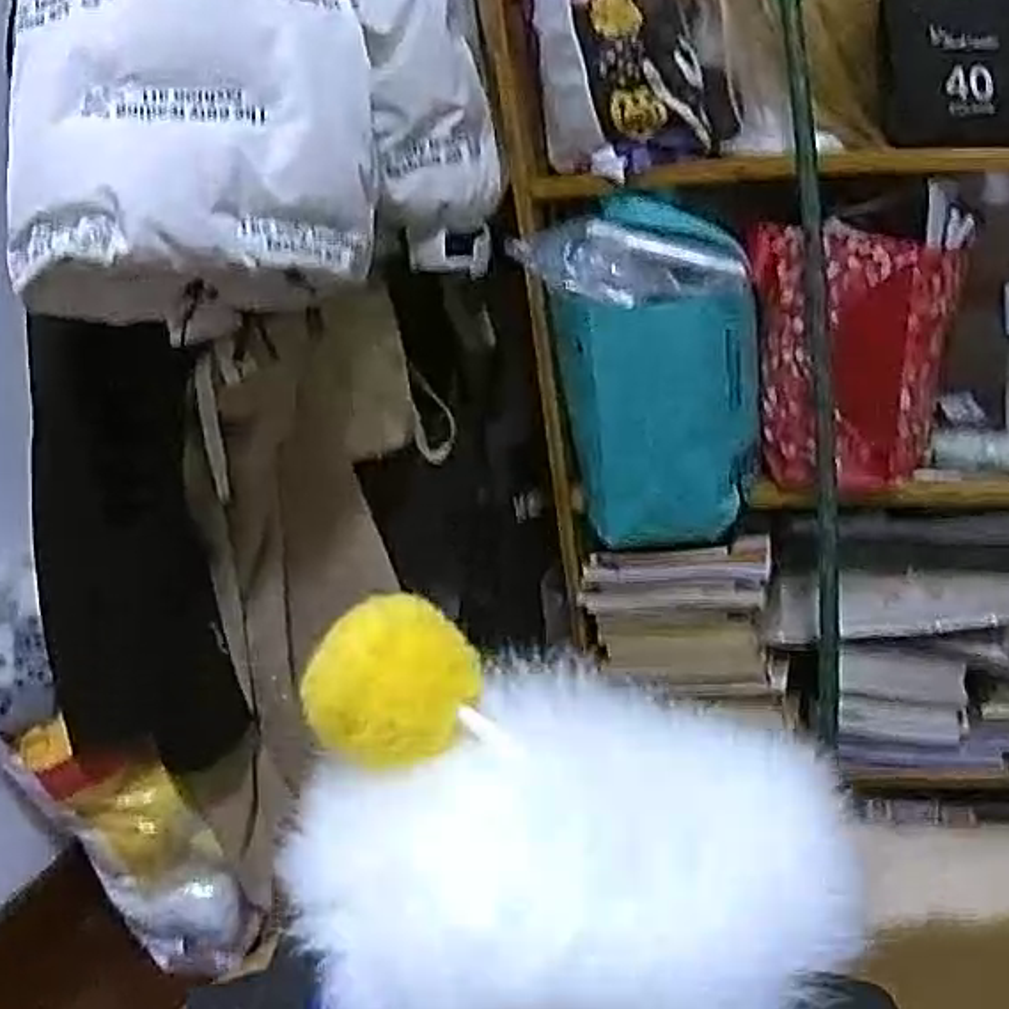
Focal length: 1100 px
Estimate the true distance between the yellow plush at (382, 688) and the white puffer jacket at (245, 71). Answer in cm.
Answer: The actual distance between the yellow plush at (382, 688) and the white puffer jacket at (245, 71) is close to 74.7 cm.
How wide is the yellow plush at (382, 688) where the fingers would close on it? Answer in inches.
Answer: In reality, the yellow plush at (382, 688) is 0.5 in wide.
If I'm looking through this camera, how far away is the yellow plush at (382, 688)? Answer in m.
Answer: The range from the camera to the yellow plush at (382, 688) is 0.093 m.
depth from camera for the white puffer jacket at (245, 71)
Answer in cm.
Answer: The white puffer jacket at (245, 71) is at a depth of 69.7 cm.
